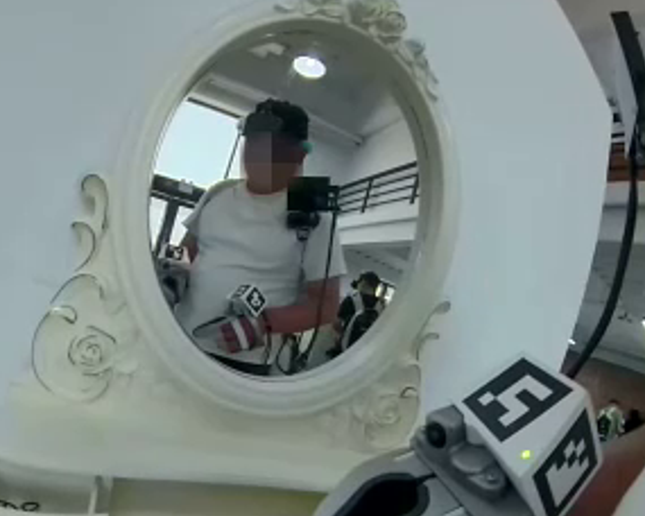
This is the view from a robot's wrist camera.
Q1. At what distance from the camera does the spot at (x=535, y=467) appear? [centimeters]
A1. 14.3 cm.

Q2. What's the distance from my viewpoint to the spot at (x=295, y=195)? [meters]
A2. 0.575 m.

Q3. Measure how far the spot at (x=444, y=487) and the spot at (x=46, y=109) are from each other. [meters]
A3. 0.614 m.

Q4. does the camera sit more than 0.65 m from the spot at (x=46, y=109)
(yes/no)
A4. No.

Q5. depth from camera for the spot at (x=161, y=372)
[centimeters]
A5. 42.2 cm.

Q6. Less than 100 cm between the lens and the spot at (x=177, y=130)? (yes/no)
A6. Yes.

